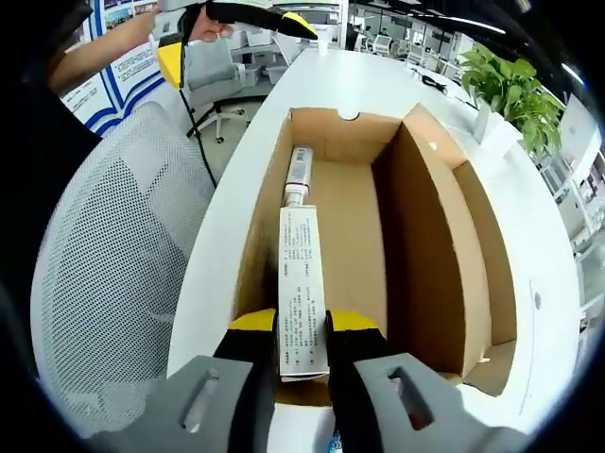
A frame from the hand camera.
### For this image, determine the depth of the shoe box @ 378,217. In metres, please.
Approximately 0.243 metres.

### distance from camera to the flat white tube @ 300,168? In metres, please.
Depth: 0.246 metres.

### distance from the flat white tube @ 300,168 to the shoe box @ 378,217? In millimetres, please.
Roughly 118 millimetres.

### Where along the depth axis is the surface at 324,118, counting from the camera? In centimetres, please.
Looks like 23.4 centimetres.

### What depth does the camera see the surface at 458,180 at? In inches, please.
Maybe 10.3 inches.

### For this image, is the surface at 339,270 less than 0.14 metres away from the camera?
No

